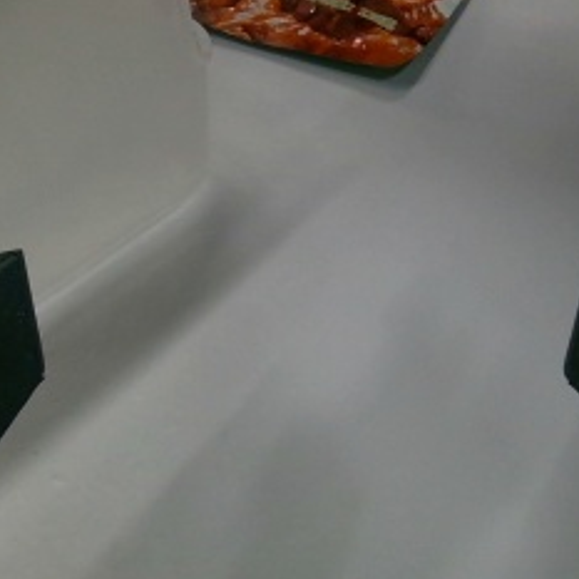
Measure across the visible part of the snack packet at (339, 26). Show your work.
True span ≈ 10.8 cm
Opposite edges: (207, 26), (446, 26)
Span in pixels = 446 - 207 = 239 px
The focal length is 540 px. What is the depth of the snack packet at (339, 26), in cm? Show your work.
Depth = focal length * true span / span in pixels = 540 * 10.8 / 239 = 24.4 cm
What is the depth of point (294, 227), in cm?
18.5
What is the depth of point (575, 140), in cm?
20.4
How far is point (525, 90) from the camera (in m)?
0.223
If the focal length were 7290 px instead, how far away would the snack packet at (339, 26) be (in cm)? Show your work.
Depth = focal length * true span / span in pixels = 7290 * 10.8 / 239 = 329.4 cm
